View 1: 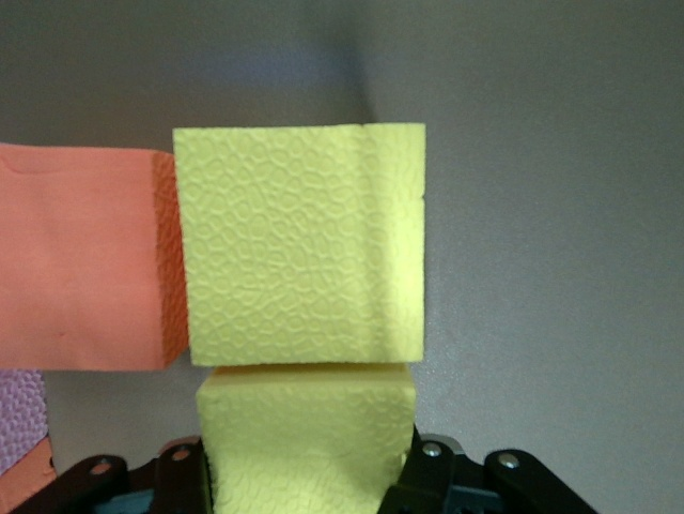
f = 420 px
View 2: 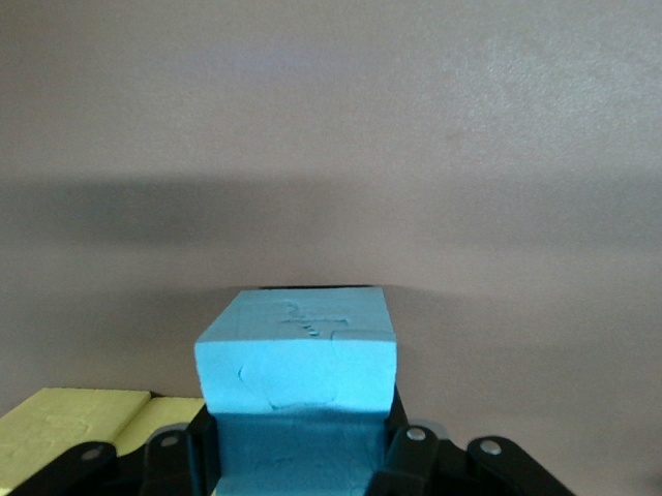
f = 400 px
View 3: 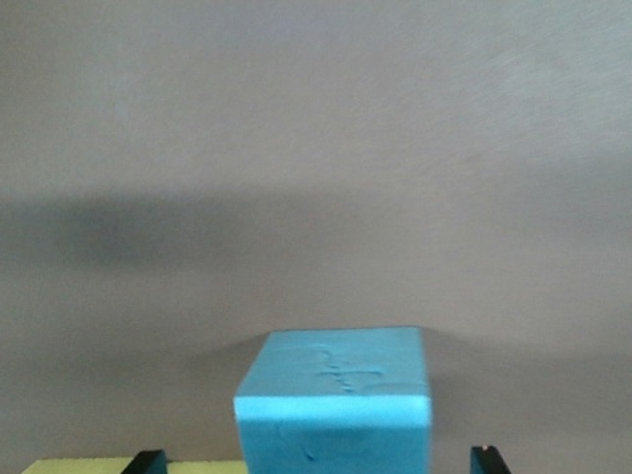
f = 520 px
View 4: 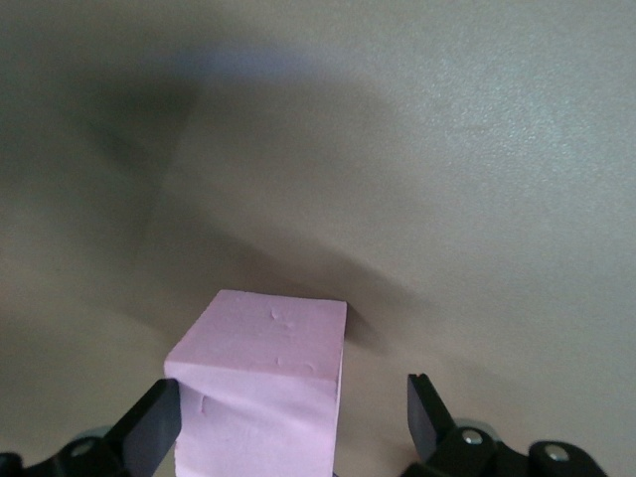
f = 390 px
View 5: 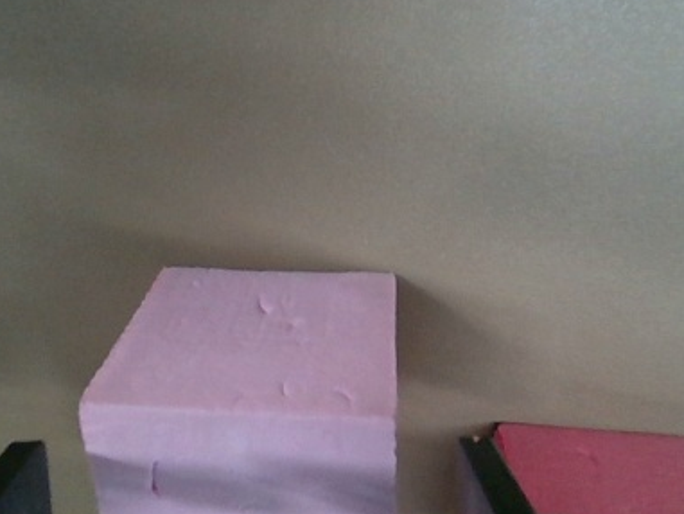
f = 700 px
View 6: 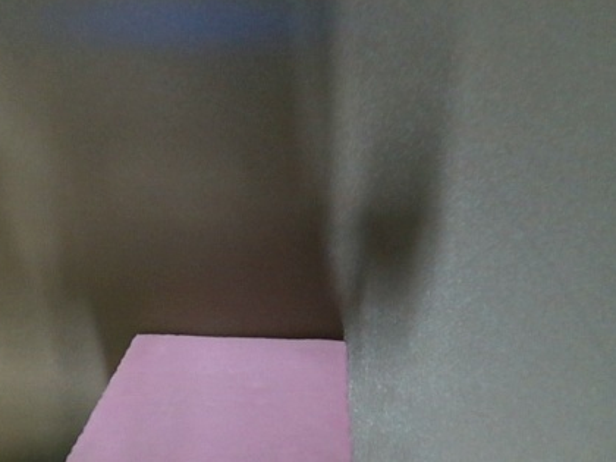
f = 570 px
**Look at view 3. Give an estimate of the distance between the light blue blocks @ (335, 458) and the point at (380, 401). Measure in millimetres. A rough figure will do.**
The distance is about 25 millimeters.

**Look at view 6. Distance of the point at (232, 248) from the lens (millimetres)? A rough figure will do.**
Looks like 161 millimeters.

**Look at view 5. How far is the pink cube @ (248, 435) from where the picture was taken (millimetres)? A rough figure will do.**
The depth is 136 millimeters.

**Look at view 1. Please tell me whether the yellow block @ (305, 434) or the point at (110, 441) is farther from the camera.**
The point at (110, 441) is deeper.

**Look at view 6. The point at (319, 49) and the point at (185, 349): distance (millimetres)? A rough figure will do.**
Straight line: 89 millimeters.

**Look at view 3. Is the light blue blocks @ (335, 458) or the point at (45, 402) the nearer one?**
The light blue blocks @ (335, 458).

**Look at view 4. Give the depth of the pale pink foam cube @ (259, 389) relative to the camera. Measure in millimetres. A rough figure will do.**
Roughly 135 millimeters from the viewpoint.

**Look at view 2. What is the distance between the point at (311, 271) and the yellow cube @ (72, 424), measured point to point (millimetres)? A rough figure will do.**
130 millimeters

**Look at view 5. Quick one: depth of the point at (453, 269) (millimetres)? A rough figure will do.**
I'd estimate 182 millimeters.

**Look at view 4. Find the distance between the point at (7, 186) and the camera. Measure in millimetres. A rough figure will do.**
It's roughly 182 millimeters from the lens.

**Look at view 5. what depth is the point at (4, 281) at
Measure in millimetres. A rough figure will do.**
I'd estimate 191 millimeters.

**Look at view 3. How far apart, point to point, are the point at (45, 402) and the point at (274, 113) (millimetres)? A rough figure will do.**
The distance is about 168 millimeters.

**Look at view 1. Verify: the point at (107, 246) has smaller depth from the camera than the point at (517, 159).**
Yes.

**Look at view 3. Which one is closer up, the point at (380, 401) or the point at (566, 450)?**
The point at (380, 401) is closer to the camera.

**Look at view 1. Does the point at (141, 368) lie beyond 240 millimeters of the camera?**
No.

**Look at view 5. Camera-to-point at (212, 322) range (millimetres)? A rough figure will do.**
I'd say 163 millimeters.

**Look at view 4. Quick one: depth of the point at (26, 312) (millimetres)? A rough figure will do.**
It's about 206 millimeters away.

